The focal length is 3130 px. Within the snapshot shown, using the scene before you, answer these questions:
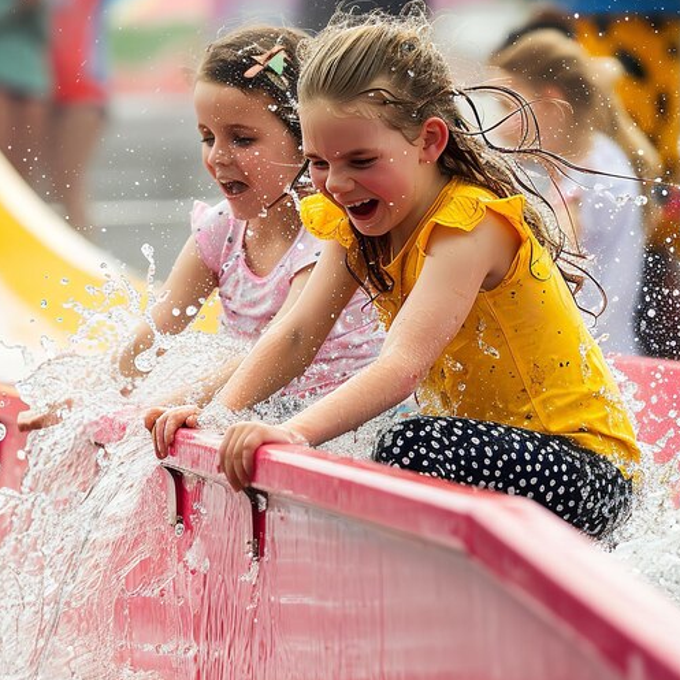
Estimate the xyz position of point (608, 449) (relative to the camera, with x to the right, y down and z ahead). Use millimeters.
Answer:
(413, 169, 4821)

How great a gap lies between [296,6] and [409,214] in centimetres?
1465

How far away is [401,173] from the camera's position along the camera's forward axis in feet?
15.2

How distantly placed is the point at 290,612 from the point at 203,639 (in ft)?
2.28

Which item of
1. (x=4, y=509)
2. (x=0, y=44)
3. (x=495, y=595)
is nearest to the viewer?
(x=495, y=595)

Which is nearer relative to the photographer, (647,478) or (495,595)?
(495,595)

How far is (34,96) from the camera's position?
62.5 feet

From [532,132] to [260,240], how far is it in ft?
4.04

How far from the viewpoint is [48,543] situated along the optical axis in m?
5.17

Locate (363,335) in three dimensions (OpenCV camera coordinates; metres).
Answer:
(0.05, -0.01, 6.38)

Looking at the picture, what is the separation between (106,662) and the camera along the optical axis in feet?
17.0

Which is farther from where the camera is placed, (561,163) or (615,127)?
(615,127)

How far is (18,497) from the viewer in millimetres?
5849

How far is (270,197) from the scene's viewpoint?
621 centimetres

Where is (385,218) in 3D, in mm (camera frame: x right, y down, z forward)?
(67, -182, 4675)

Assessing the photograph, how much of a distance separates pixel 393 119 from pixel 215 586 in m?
0.73

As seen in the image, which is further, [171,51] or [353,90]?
[171,51]

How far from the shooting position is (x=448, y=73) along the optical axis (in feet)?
15.9

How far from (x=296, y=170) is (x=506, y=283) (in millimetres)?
1553

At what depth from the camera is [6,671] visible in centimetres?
494

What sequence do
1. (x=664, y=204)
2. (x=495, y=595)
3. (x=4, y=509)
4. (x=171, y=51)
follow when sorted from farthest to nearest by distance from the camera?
1. (x=171, y=51)
2. (x=664, y=204)
3. (x=4, y=509)
4. (x=495, y=595)

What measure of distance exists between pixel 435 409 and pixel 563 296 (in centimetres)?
42

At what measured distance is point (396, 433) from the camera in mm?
4430
